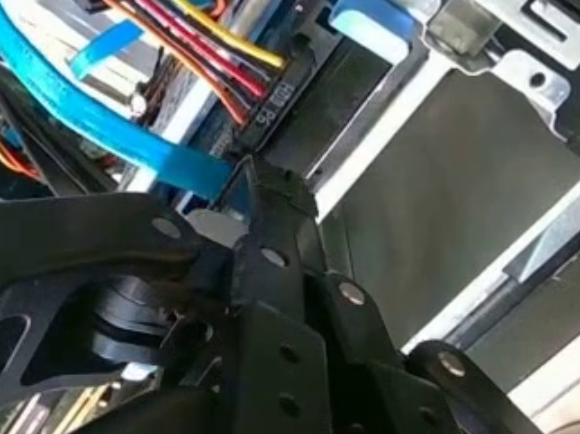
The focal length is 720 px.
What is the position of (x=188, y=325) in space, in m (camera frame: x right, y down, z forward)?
(-0.016, 0.017, 0.109)

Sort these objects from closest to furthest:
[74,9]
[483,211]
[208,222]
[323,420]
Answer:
1. [323,420]
2. [208,222]
3. [483,211]
4. [74,9]

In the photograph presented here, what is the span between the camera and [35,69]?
14.9 centimetres

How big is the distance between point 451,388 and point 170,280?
0.05m

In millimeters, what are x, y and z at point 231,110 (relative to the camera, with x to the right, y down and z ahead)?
(-13, -24, 160)

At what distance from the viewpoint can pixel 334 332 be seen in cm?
12.1

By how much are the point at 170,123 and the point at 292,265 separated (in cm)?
6.6

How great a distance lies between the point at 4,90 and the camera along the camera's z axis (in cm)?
25.4

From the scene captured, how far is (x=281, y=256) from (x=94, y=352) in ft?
0.12

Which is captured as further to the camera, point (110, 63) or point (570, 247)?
point (110, 63)

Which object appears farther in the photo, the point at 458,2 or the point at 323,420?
the point at 458,2

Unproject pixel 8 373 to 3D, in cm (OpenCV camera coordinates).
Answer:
(-3.9, 2.2, 9.4)

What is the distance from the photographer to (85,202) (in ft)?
0.36

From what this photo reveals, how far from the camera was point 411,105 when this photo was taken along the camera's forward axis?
0.16 metres

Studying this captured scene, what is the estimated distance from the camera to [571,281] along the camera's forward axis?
16.4cm

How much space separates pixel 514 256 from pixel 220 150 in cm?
7.2

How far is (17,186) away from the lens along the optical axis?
306 millimetres

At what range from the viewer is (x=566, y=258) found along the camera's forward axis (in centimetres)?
16.2

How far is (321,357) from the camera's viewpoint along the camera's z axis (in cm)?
9.9

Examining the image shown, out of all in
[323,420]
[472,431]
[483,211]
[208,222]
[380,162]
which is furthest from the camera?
[380,162]

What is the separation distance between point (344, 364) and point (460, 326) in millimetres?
73

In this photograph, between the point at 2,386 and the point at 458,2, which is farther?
the point at 458,2
